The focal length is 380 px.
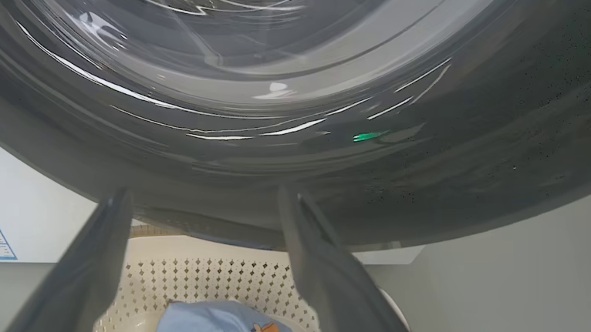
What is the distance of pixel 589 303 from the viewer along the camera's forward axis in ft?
1.991

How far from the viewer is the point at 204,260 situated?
409 mm

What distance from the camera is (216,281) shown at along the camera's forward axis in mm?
428

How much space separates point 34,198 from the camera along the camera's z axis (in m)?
0.344

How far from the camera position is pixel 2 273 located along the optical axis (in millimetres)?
424

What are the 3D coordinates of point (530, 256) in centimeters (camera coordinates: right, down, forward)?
(34.7, 13.5, 65.0)

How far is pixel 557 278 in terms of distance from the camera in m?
0.628

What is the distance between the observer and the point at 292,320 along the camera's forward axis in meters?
0.460

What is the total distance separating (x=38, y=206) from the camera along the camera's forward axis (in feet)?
1.158

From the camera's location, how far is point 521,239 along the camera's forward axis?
0.673 metres

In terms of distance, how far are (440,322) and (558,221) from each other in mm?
332

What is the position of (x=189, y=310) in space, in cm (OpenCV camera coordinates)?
(-9.6, 13.3, 34.0)

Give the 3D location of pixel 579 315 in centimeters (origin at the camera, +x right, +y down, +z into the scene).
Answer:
(37.7, 20.1, 58.9)
